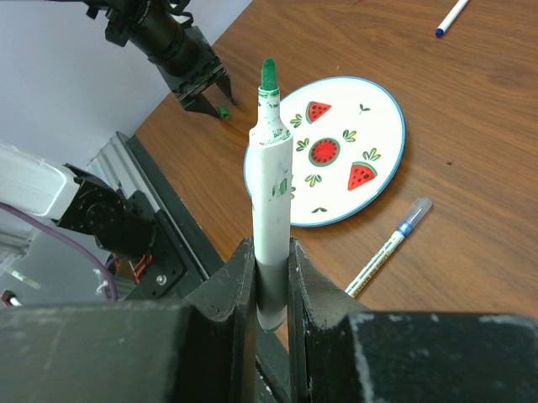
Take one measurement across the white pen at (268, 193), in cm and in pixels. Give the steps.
True size: about 1.3 cm
Edge pixels: (249, 193), (290, 194)
Apparent size = sqrt((290 - 249)^2 + (194 - 193)^2) = 41 px
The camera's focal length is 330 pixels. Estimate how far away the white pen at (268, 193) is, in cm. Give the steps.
Depth = focal length * true size / apparent size = 330 * 1.3 / 41 = 10.5 cm
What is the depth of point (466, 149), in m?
0.335
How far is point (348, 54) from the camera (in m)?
0.463
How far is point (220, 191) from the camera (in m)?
0.480
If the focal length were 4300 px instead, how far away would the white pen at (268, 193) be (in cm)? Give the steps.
Depth = focal length * true size / apparent size = 4300 * 1.3 / 41 = 136.3 cm
